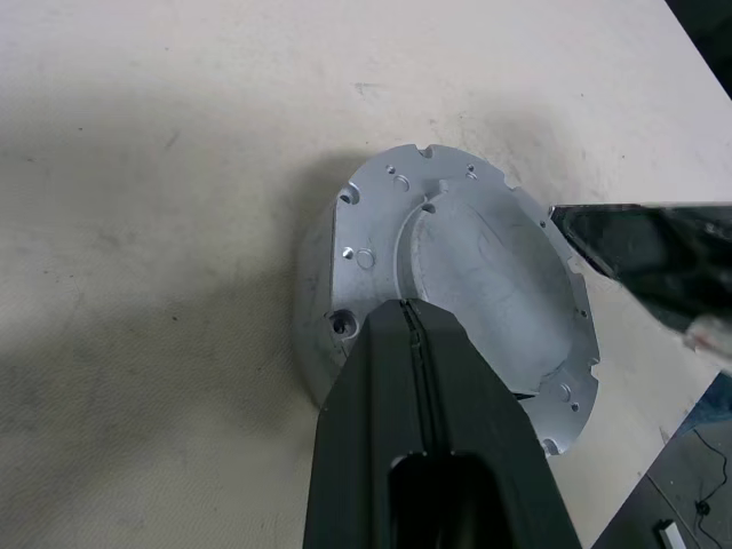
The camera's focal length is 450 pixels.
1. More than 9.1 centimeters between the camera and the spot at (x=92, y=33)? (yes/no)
Yes.
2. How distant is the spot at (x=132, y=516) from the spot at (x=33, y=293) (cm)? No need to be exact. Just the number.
5
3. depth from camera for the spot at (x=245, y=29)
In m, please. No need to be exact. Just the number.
0.16
